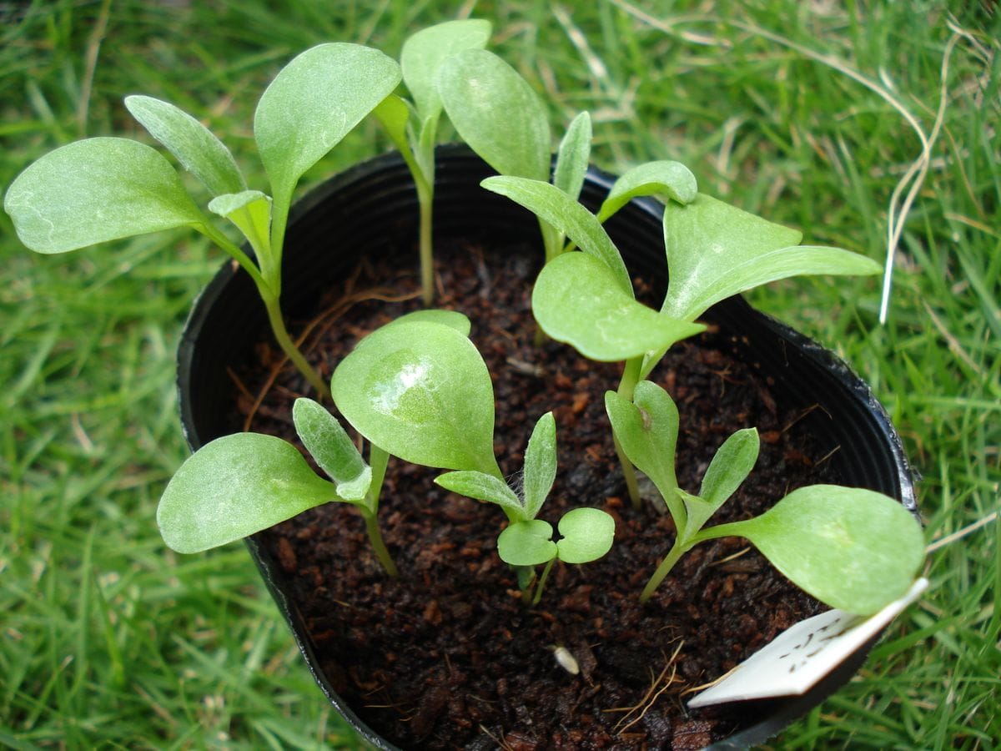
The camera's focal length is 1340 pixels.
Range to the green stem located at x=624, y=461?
19.6 centimetres
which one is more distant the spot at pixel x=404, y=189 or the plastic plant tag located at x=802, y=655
The spot at pixel x=404, y=189
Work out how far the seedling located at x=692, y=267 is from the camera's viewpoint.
17.8 centimetres
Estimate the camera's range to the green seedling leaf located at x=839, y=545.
15.9 centimetres
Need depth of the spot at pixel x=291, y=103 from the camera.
18.4 centimetres
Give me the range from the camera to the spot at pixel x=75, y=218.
16.9 centimetres
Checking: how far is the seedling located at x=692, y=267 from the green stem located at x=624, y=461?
3.3 centimetres
